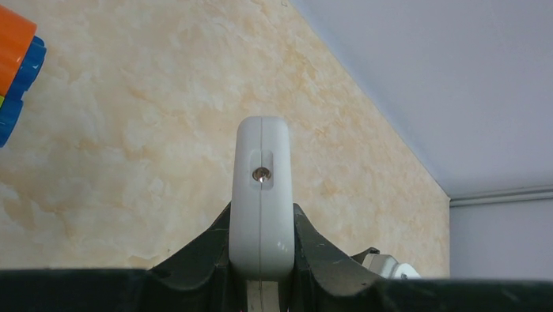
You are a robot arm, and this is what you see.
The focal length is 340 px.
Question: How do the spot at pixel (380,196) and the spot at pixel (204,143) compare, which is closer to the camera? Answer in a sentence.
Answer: The spot at pixel (380,196) and the spot at pixel (204,143) differ in depth, and the closer of them is the spot at pixel (204,143).

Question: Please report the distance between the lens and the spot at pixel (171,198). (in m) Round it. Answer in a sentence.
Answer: The z-distance from the camera to the spot at pixel (171,198) is 0.34 m.

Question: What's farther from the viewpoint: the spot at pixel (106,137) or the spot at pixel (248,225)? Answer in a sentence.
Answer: Depth comparison of the spot at pixel (106,137) and the spot at pixel (248,225): the farther is the spot at pixel (106,137).

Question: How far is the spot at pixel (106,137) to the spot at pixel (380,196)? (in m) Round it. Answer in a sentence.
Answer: The estimated distance from the spot at pixel (380,196) to the spot at pixel (106,137) is 0.52 m.

